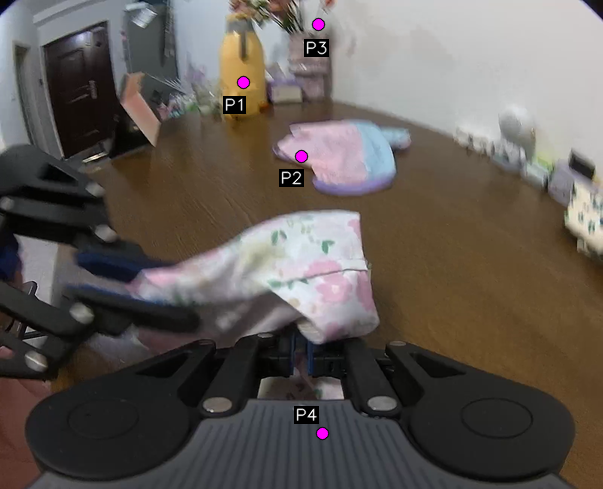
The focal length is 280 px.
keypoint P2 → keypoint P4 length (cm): 39.7
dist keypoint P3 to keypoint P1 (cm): 37.9
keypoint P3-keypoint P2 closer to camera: keypoint P2
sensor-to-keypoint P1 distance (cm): 69.8
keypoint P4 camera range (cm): 4.6
